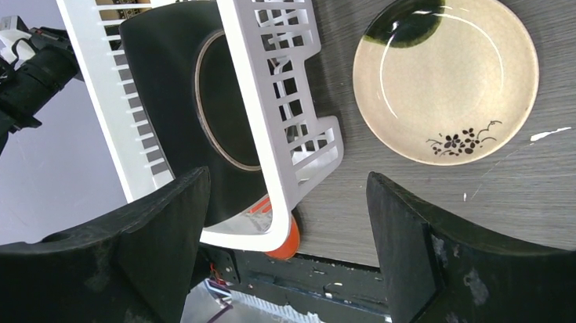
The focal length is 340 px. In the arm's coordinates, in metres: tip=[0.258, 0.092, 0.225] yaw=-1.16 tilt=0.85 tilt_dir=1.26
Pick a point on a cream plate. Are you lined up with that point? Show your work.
Cream plate: pixel (446, 73)
Going straight down, the gripper lands at: (442, 93)
Error right in the picture ≈ 0.000 m
Error up in the picture ≈ 0.018 m
Picture right, in the arm's axes = (cos(yaw), sin(yaw)) = (cos(-1.16), sin(-1.16)) = (0.399, -0.917)
Picture up, in the arm's axes = (-sin(yaw), cos(yaw)) = (0.917, 0.399)
Move = error right × picture right + error up × picture up = 0.000 × (0.399, -0.917) + 0.018 × (0.917, 0.399) = (0.017, 0.007) m
New position = tip + move = (0.258, 0.092) + (0.017, 0.007) = (0.275, 0.099) m
Distance to move = √(0.017² + 0.007²) = 0.018 m
Lined up (within 0.02 m)? 0.018 < 0.02, so yes
